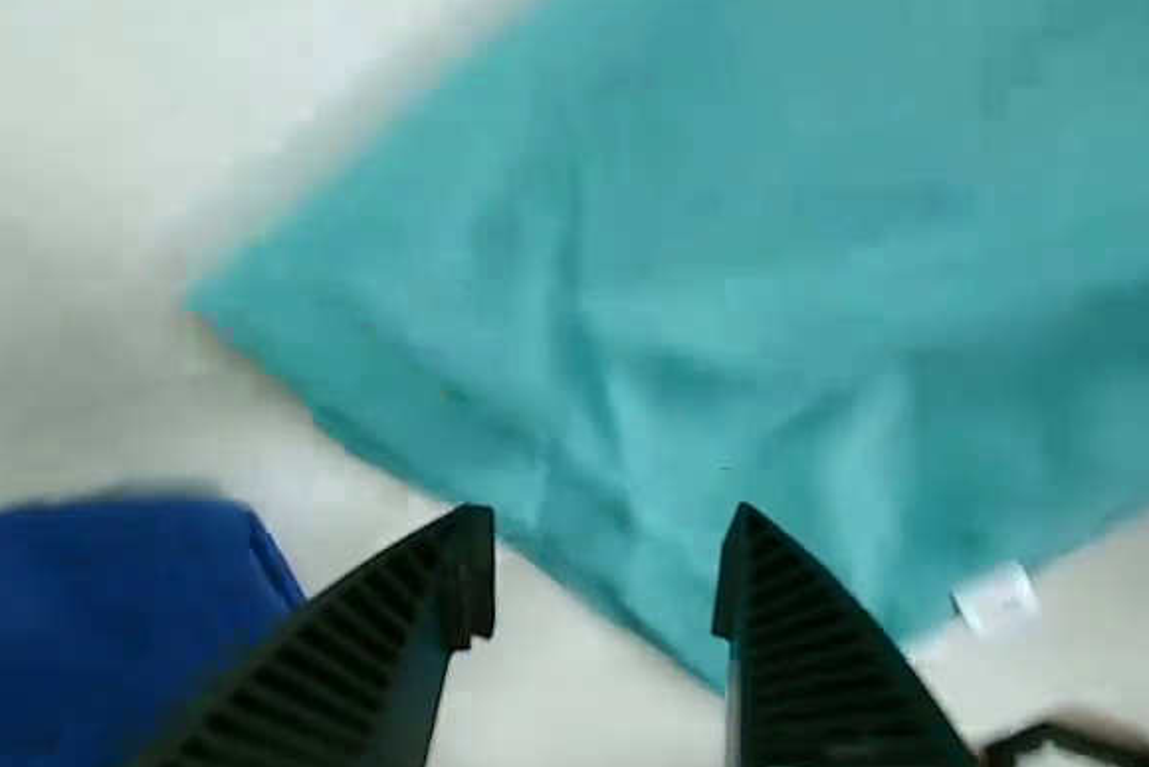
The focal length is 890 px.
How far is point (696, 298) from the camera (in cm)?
14.0
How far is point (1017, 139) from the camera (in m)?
0.135
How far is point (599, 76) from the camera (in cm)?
11.7
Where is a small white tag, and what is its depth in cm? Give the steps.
Pixel: (995, 603)
Edges: (960, 619), (1031, 583)
Apparent span = √((1031 − 960)² + (619 − 583)²) = 80 px
True span ≈ 1.7 cm
Distance from the camera = focal length × true span / apparent span = 890 × 1.7 / 80 = 18.9 cm
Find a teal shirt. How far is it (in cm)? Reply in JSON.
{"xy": [793, 288], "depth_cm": 14.1}
